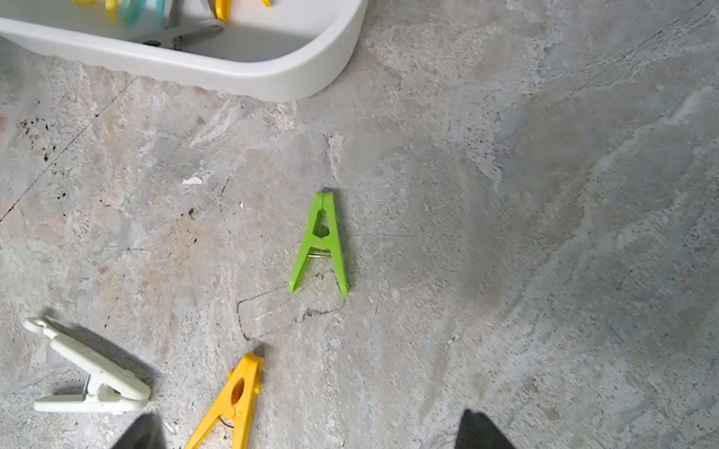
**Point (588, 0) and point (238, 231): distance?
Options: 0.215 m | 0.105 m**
0.215 m

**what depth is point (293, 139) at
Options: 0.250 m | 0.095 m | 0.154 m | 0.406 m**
0.250 m

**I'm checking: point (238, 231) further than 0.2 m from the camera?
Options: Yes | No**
Yes

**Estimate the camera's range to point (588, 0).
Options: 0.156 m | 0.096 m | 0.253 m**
0.253 m

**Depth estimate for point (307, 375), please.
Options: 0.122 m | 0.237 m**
0.237 m

